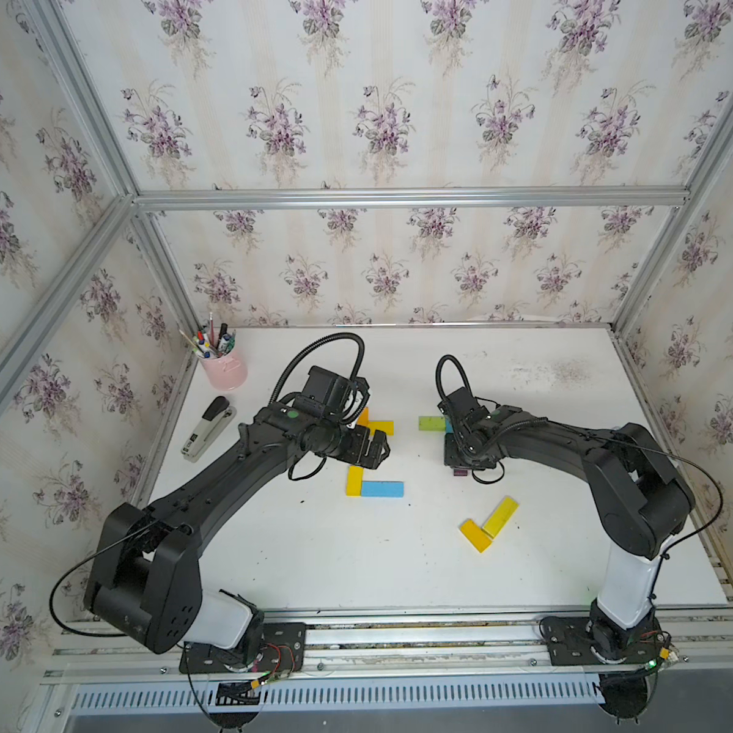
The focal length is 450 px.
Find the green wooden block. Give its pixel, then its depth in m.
(426, 423), 1.022 m
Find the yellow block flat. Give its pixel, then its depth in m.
(354, 474), 0.958 m
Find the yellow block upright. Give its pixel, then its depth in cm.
(388, 427), 103.9 cm
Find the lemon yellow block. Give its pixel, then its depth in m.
(499, 521), 0.883 m
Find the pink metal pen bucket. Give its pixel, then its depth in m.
(229, 372), 1.048 m
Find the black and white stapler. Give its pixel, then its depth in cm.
(215, 419), 99.3 cm
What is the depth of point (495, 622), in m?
0.788
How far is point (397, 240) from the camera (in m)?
1.098
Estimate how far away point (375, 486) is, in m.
0.921
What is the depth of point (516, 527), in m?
0.884
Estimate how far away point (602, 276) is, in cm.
117.1
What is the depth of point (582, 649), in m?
0.744
